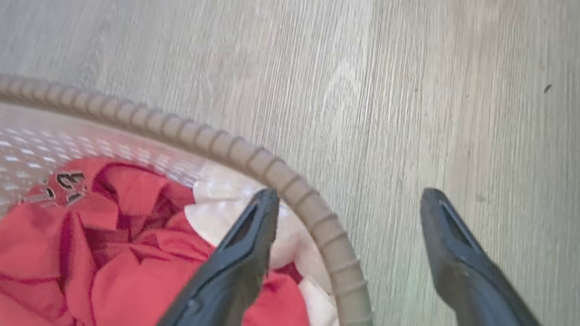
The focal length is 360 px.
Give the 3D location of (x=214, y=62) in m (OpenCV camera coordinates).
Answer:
(-0.061, -0.083, 0.299)

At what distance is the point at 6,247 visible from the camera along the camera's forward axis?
0.709 ft

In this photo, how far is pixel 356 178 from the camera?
248 millimetres

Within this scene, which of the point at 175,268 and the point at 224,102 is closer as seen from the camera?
the point at 175,268

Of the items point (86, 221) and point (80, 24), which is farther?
point (80, 24)

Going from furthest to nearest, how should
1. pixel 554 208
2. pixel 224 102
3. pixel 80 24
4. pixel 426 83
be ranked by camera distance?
pixel 80 24 → pixel 224 102 → pixel 426 83 → pixel 554 208

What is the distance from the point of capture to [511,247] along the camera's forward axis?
210 millimetres

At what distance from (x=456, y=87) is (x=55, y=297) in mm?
279

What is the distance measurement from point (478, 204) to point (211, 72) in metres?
0.23

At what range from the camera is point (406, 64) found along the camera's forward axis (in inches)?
9.78

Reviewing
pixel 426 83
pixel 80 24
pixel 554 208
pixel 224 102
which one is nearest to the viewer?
pixel 554 208

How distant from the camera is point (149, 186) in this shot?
23.2 cm

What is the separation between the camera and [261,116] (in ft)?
0.91

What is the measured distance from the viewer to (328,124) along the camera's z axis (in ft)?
0.86

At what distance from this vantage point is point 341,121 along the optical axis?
0.26 m

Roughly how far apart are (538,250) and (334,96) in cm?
17.2

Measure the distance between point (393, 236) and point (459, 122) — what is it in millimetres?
91

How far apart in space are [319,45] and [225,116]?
0.303 feet

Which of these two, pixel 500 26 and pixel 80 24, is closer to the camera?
pixel 500 26

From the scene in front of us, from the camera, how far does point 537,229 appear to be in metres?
0.21

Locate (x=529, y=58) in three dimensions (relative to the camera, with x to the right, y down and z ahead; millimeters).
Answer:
(166, -73, 220)

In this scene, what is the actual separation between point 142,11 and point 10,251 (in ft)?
0.72

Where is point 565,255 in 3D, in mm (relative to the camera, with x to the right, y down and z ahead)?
(171, 59, 199)
